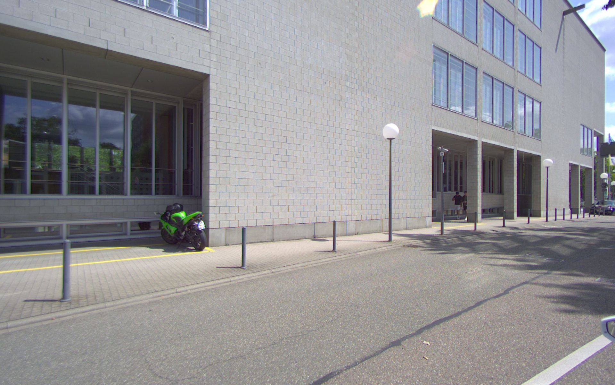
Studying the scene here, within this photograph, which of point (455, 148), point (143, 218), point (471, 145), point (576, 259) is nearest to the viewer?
point (576, 259)

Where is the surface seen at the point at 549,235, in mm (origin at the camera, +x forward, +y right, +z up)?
(11564, 8783, -1449)

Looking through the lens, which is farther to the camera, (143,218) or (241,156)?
(143,218)

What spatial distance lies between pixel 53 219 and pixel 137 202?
215 centimetres

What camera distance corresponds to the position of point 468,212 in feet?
62.8

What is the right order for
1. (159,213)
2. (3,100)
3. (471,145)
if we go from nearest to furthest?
(159,213) < (3,100) < (471,145)

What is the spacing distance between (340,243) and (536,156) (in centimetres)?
2380

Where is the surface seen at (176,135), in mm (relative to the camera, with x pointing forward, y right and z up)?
(10966, -4636, 1981)

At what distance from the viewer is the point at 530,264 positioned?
6851 mm

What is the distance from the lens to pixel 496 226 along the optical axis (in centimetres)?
1543

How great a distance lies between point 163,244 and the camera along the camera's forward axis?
9.07 metres

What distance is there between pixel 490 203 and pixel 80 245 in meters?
27.5

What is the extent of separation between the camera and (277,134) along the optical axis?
33.9ft

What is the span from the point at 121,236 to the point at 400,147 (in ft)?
37.6

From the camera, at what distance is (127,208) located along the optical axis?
32.7 ft

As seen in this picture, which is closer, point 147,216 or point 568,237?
point 147,216

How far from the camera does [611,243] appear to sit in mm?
9486

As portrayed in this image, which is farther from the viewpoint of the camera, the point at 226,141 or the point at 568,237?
the point at 568,237

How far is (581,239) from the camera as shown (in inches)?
412

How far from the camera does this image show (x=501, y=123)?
2117 centimetres

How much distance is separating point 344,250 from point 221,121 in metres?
5.00

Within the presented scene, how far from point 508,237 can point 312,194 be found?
7333 mm

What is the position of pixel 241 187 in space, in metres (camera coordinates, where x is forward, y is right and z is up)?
(9.52, -2.08, 0.22)
